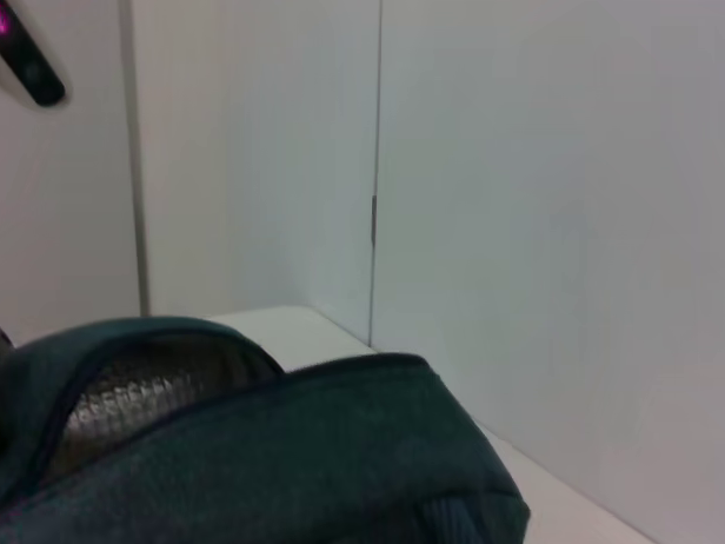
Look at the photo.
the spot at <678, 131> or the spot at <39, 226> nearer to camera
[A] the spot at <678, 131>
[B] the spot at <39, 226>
A
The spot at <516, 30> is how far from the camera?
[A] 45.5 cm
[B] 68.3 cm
A
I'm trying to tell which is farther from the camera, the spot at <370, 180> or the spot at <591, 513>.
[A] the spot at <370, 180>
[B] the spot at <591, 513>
A
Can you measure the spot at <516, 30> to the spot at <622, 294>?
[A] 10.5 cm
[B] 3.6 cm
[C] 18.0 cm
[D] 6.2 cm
C
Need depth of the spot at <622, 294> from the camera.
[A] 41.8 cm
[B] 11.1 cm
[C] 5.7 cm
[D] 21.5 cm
A
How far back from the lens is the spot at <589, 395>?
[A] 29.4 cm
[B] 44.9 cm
B
